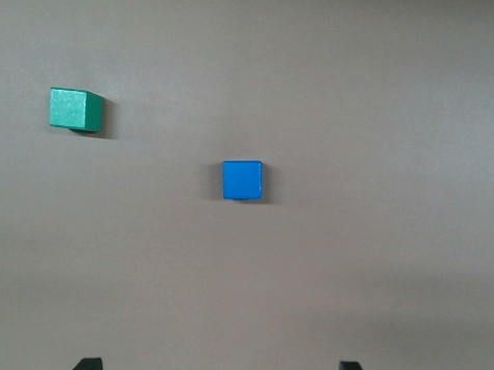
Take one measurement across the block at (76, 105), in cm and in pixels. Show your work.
True span ≈ 5.2 cm
Edges: (74, 130), (78, 90)
Span in the image = √((78 - 74)² + (130 - 90)²) = 40 px
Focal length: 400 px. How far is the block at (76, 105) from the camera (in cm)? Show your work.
Depth = focal length × true span / span in the image = 400 × 5.2 / 40 = 52.0 cm
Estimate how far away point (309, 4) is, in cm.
53.5
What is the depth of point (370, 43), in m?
0.54
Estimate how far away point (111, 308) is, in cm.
60.2
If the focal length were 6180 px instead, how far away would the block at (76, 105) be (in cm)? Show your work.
Depth = focal length × true span / span in the image = 6180 × 5.2 / 40 = 803.4 cm
